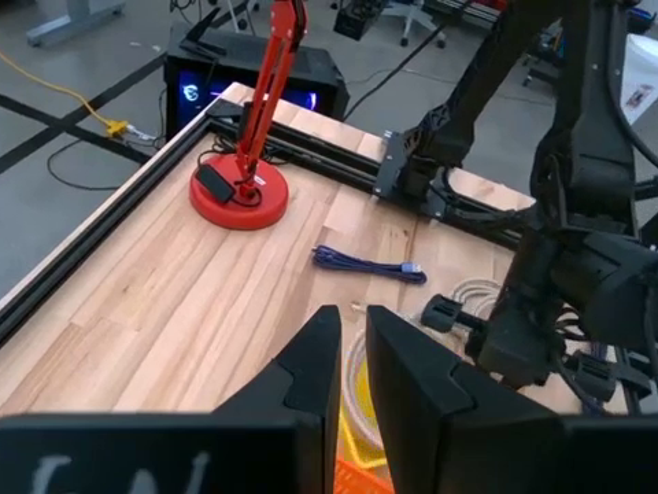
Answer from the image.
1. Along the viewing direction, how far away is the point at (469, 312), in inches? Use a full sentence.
The distance from the camera to the point at (469, 312) is 25.3 in.
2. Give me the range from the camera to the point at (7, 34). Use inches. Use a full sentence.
The camera sees the point at (7, 34) at a depth of 96.2 in.
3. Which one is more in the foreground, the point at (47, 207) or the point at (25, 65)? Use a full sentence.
Between the point at (47, 207) and the point at (25, 65), the lens is nearest to the point at (47, 207).
